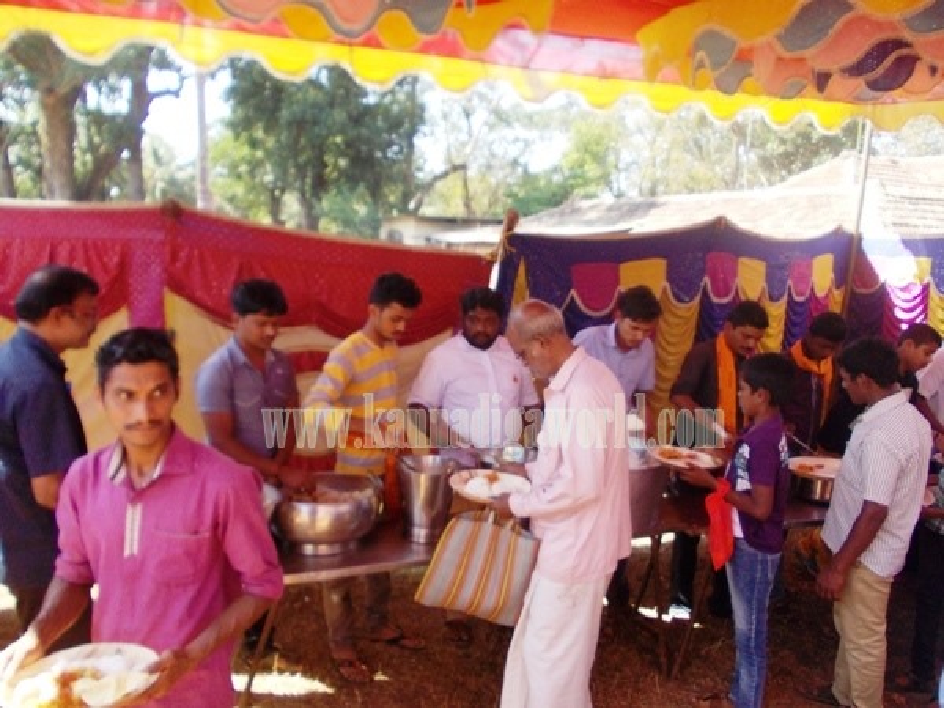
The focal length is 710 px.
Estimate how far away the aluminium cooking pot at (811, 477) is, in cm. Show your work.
Opposite edges: (789, 466), (840, 466)
Actual size ~ 25.9 cm
Apparent size = 840 - 789 = 51 px
Depth = focal length * actual size / apparent size = 710 * 25.9 / 51 = 360.6 cm
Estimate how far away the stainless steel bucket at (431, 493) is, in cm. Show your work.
Opposite edges: (428, 453), (428, 544)
Actual size ~ 35.8 cm
Apparent size = 544 - 453 = 91 px
Depth = focal length * actual size / apparent size = 710 * 35.8 / 91 = 279.3 cm
